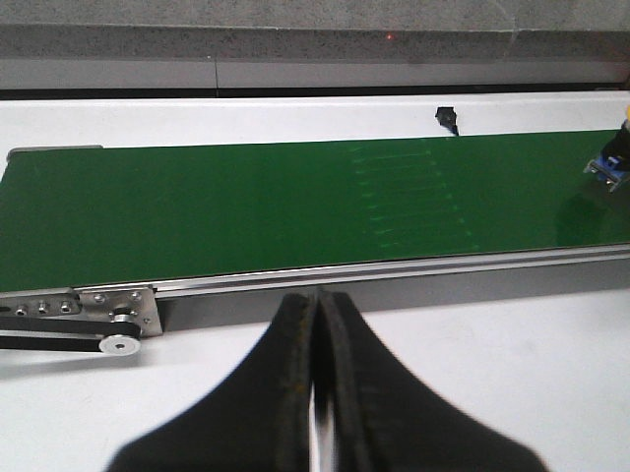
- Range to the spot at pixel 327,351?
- 9.9 cm.
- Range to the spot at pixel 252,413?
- 6.5 cm.
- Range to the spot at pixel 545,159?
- 46.9 cm.
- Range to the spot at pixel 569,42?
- 62.5 cm.
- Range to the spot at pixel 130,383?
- 36.5 cm.
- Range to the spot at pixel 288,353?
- 8.5 cm.
